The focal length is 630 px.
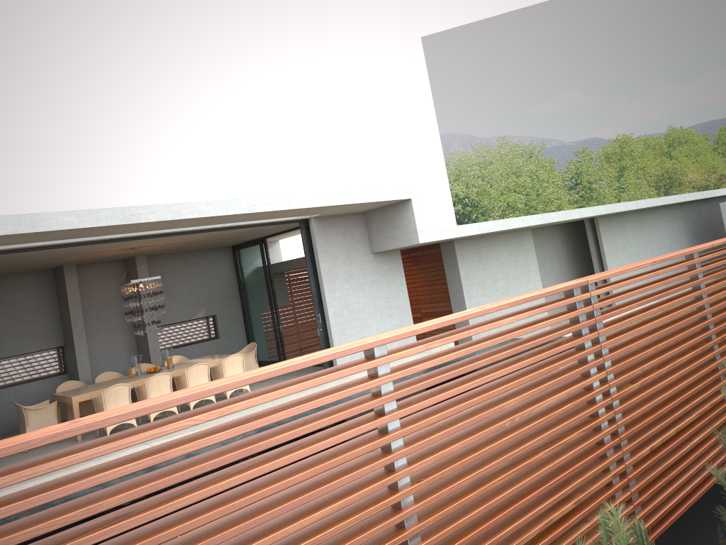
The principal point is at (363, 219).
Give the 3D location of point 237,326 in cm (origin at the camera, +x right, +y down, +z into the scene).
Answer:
(-332, 282, 1664)

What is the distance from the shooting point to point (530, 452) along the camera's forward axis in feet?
11.6

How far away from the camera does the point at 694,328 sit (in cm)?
499

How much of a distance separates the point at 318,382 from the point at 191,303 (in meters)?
14.0

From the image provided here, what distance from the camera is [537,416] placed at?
3615mm

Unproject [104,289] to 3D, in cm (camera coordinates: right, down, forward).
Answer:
(-603, 162, 1463)

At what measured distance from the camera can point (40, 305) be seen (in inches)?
539

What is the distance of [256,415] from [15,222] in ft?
22.3

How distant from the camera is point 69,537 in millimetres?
2000

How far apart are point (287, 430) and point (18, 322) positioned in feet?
42.6

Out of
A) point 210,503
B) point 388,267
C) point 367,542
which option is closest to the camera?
point 210,503

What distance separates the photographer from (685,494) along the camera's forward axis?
444cm

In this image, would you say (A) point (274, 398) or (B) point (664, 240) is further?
(B) point (664, 240)

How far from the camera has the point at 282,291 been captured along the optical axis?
17725mm

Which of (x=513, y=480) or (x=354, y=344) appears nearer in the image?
(x=354, y=344)

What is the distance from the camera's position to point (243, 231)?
1328 cm

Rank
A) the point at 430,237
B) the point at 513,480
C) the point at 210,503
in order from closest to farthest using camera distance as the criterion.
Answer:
1. the point at 210,503
2. the point at 513,480
3. the point at 430,237

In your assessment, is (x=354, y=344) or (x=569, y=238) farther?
(x=569, y=238)

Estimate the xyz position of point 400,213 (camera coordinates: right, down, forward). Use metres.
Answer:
(0.77, -0.14, 12.91)

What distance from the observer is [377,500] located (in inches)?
109

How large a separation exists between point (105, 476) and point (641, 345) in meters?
3.91

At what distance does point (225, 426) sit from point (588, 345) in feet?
8.43

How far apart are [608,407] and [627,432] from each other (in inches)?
7.5
